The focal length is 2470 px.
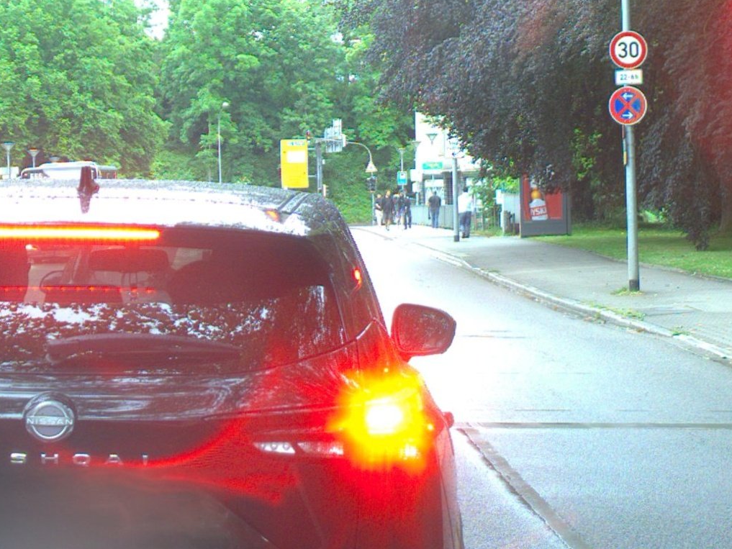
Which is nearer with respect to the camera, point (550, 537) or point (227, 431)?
point (227, 431)

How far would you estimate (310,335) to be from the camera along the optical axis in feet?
17.2

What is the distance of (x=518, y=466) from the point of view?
15144 mm

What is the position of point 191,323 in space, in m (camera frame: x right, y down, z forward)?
(-0.37, 0.10, 5.21)

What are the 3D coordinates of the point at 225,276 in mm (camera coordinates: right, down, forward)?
(-294, 4, 5160)

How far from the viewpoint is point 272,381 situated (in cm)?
532

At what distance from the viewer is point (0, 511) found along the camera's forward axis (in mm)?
5105

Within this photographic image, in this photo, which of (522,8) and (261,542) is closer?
(261,542)

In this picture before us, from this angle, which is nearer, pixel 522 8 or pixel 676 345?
pixel 676 345

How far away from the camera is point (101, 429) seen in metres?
5.21

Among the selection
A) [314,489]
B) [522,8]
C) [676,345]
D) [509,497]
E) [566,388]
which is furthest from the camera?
[522,8]

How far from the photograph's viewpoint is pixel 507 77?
55009 mm

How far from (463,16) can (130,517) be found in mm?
54978

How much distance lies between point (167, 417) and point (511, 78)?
50.3 m

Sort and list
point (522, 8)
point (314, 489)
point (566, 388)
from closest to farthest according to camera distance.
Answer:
point (314, 489) → point (566, 388) → point (522, 8)

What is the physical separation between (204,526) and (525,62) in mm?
49691

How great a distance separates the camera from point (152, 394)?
5.17m

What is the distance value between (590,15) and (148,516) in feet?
151

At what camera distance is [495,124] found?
62025 millimetres

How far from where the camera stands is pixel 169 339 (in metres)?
5.17

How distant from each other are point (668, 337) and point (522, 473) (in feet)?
46.2

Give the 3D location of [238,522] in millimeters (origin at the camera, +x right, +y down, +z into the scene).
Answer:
(-265, 511, 5117)

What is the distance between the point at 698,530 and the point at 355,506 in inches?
285
